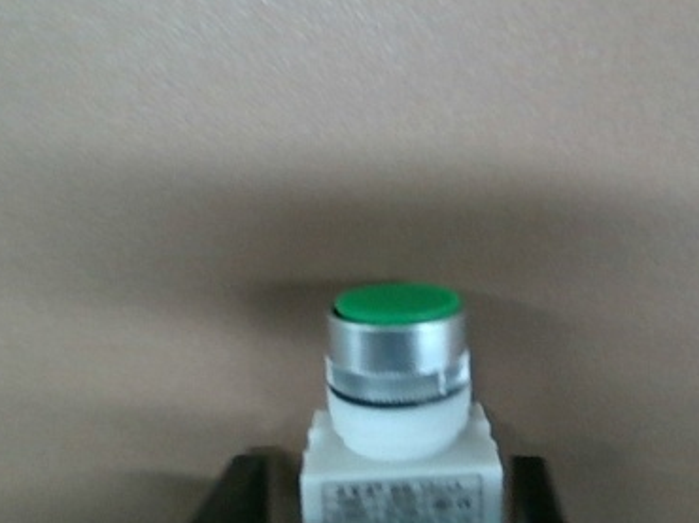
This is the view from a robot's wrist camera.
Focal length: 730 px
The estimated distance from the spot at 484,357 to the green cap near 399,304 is 2.8 centimetres.
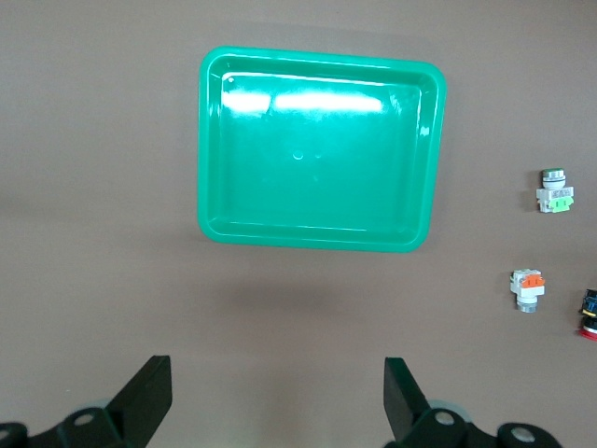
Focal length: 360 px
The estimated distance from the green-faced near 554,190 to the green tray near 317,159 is 34.9 centimetres.
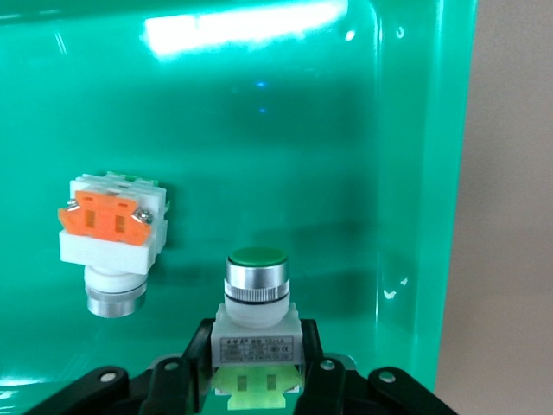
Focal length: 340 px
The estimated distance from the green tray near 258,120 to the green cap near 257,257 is 5.9 centimetres.
